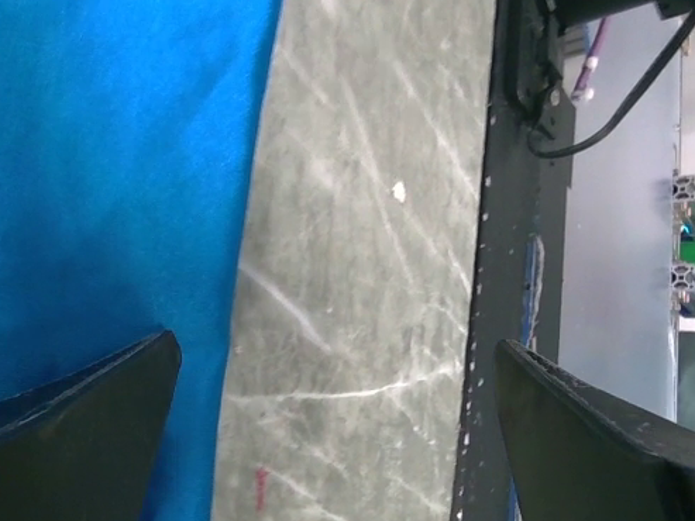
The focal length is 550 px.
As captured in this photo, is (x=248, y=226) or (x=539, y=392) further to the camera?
(x=248, y=226)

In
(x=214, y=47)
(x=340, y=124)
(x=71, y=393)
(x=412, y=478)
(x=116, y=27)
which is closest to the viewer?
(x=71, y=393)

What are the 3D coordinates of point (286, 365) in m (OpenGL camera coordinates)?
(-0.021, -0.037, -0.193)

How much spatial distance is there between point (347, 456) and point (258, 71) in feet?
0.48

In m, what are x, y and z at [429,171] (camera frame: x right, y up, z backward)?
(0.040, 0.043, -0.268)

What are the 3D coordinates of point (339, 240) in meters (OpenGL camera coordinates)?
(-0.003, 0.008, -0.217)

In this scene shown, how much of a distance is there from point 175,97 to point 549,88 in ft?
0.89

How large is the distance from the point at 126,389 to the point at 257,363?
0.07 meters

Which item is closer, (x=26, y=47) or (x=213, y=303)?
(x=26, y=47)

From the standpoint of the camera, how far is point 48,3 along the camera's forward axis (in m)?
0.14

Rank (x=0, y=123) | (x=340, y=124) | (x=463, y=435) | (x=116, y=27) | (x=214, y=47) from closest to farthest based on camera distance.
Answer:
(x=0, y=123) < (x=116, y=27) < (x=214, y=47) < (x=340, y=124) < (x=463, y=435)

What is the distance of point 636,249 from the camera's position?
0.56 m

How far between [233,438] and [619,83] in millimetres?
515

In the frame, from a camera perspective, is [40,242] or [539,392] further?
[40,242]

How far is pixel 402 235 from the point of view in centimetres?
24.9

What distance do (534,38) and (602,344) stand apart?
0.26 metres

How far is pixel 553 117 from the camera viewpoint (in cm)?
36.9

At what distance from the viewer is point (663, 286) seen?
657 millimetres

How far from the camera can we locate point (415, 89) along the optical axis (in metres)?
0.26

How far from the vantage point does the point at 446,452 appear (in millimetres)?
269

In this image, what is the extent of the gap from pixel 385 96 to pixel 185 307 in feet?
0.44

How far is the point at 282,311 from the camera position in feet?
0.63

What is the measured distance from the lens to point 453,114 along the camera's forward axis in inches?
11.36
